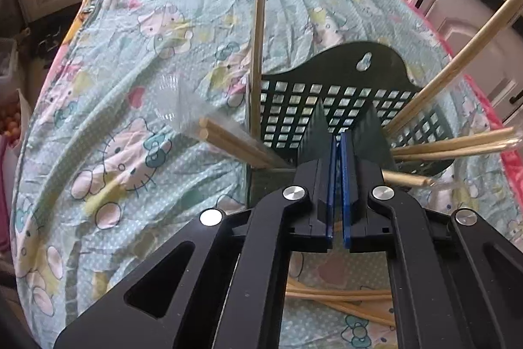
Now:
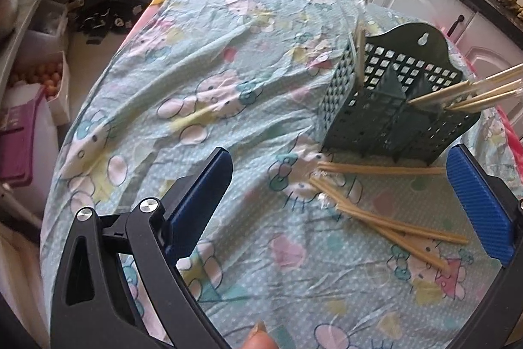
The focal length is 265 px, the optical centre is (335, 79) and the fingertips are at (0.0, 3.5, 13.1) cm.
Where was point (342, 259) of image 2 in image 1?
[286, 340]
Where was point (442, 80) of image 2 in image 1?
[401, 104]
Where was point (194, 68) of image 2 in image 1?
[98, 128]
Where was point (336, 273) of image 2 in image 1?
out of view
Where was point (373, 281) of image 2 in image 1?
out of view
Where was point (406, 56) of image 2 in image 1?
[342, 86]
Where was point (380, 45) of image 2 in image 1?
[297, 81]
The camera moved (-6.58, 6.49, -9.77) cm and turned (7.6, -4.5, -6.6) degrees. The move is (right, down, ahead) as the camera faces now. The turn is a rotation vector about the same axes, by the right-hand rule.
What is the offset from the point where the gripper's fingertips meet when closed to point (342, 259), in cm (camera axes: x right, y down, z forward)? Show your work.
Same point in image 1: (286, 340)
Lens distortion: too large to triangulate
Depth ≈ 21.3 cm
Right of the camera ≈ 0.6 cm
Down from the camera ≈ 17.3 cm
Offset = (right, down, depth) − fingertips = (0.6, 17.3, 21.3) − (0.0, 3.5, 13.1) = (0.6, 13.8, 8.2) cm
Is that point where the fingertips would close? no
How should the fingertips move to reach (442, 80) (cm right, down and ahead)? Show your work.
Same point in image 1: (401, 104)
Lens distortion: small
Corrected for the turn = (401, 104) rotated by (-7.6, 4.5, 6.6) degrees = (420, 150)
Parallax in y = 150 − 80 = 70 px
Pixels from centre = 150 − 79 = 71 px
Depth = (focal length × move down − pixels from centre × move ahead) ÷ parallax = (265 × 6.49 − 71 × (-9.77)) ÷ 70 = (1719.85 − (-693.67)) ÷ 70 = 2413.52 ÷ 70 = 34.5 cm
Right of the camera ≈ 14.6 cm
Down from the camera ≈ 0.1 cm
Offset = (right, down, depth) − fingertips = (14.6, 0.1, 34.5) − (0.0, 3.5, 13.1) = (14.6, -3.4, 21.4) cm
Is that point where the fingertips would close? no
